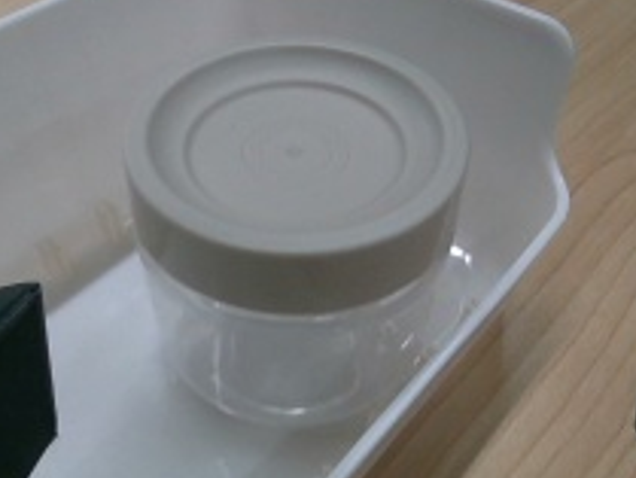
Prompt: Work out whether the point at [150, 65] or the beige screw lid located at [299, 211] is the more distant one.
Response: the point at [150, 65]

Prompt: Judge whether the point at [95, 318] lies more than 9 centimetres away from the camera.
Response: yes

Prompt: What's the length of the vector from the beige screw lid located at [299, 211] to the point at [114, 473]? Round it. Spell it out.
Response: eleven centimetres

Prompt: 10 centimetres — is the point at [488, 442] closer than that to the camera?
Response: no

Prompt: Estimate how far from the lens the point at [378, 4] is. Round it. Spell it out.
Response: twenty-one centimetres

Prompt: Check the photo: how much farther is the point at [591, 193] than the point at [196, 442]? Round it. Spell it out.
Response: eight centimetres

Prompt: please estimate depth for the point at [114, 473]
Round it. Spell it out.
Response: nineteen centimetres

